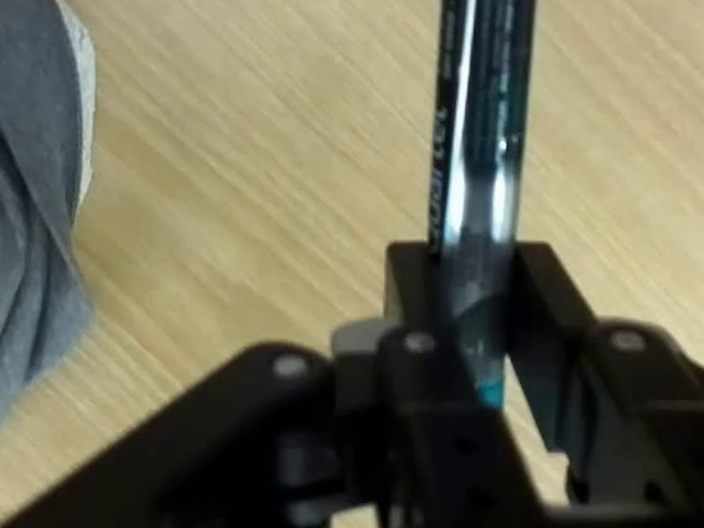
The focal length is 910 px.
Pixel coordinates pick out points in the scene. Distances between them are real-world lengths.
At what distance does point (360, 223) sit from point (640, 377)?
0.851 feet

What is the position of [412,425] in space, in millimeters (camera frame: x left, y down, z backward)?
(-7, 18, -103)

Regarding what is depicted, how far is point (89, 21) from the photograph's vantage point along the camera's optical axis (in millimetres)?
342

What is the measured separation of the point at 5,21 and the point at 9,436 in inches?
6.71

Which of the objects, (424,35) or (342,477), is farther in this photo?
(424,35)

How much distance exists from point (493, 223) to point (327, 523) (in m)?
0.059

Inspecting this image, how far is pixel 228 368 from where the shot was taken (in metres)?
0.120

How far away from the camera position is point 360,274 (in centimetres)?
38.2

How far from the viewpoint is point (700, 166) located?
1.297 ft

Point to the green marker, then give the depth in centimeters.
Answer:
(488, 40), 14.7 centimeters

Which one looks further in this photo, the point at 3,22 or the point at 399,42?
the point at 399,42

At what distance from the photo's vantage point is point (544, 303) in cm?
14.5

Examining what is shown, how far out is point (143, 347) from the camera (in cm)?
37.3

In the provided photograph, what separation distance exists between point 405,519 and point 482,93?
2.99 inches

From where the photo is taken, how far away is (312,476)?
12.3 centimetres

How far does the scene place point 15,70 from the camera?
11.96 inches

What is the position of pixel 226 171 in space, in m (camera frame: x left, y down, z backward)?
(0.051, -0.037, -0.363)

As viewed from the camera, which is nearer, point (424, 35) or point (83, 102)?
point (83, 102)
